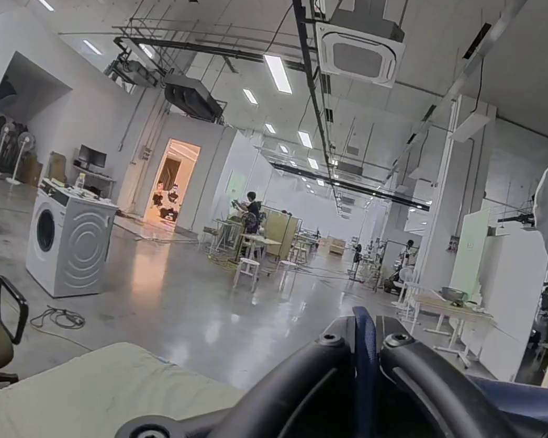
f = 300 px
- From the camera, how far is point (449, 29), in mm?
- That's 3889 millimeters.
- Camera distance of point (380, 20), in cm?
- About 264.3 centimeters from the camera.
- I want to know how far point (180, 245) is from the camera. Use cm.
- It's roughly 642.6 centimeters from the lens.
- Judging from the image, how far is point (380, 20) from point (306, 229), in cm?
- Looks like 580.0 centimeters.
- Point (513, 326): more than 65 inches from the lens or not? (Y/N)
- Y.
